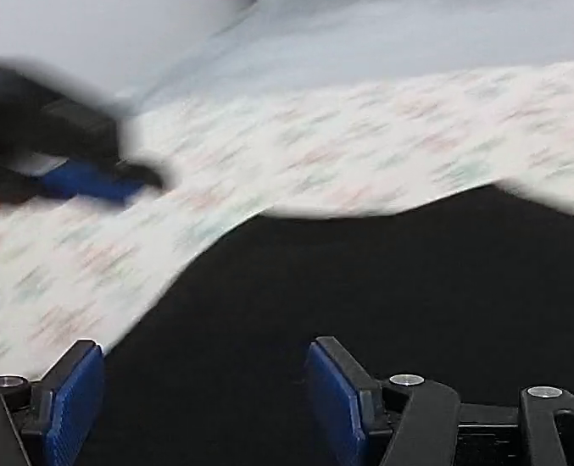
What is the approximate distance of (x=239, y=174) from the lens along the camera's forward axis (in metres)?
0.627

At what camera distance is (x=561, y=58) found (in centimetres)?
76.3

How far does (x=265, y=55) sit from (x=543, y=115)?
2.096 ft

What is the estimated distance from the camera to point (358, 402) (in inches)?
3.89

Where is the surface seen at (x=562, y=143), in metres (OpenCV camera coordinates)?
(0.245, -0.076, 0.521)

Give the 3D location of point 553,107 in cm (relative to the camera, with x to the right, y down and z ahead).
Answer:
(27.5, -12.5, 60.3)

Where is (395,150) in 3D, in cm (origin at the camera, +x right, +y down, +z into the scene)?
(10.3, -7.7, 59.2)

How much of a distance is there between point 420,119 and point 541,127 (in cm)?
13.5

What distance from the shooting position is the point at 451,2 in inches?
50.34

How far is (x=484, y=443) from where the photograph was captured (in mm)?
91

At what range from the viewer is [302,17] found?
4.731ft

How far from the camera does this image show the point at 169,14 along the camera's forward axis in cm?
222.1

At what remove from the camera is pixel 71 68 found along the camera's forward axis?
5.938 feet

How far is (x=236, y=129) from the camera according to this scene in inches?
29.88
